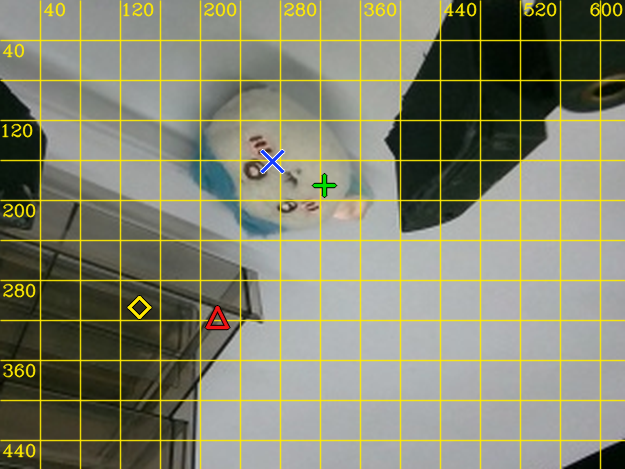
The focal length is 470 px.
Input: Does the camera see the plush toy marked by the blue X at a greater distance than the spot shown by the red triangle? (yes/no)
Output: No
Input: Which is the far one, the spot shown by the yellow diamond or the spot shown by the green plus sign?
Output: The spot shown by the yellow diamond
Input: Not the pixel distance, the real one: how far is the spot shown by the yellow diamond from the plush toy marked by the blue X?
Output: Roughly 0.115 m
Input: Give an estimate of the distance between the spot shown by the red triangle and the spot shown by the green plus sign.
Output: Roughly 0.073 m
